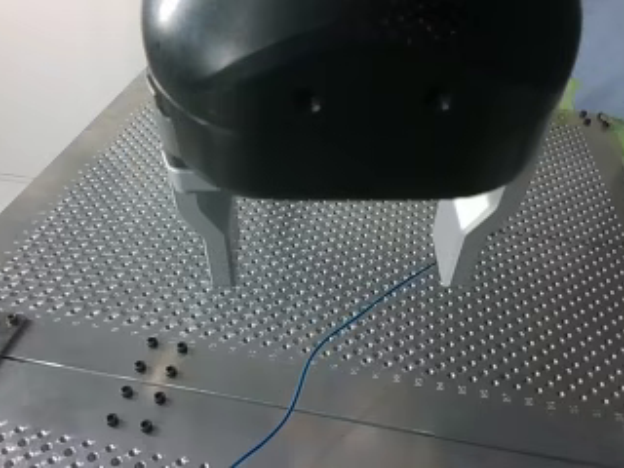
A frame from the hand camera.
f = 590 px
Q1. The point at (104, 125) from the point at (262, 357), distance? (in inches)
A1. Approximately 20.7 in.

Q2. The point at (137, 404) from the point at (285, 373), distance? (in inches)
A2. Approximately 5.3 in.

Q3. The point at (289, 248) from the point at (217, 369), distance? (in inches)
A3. Approximately 7.8 in.

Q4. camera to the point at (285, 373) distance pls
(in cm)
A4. Approximately 55.1 cm.

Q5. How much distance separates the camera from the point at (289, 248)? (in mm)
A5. Approximately 700 mm.

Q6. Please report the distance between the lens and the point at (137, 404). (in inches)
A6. Approximately 20.1 in.

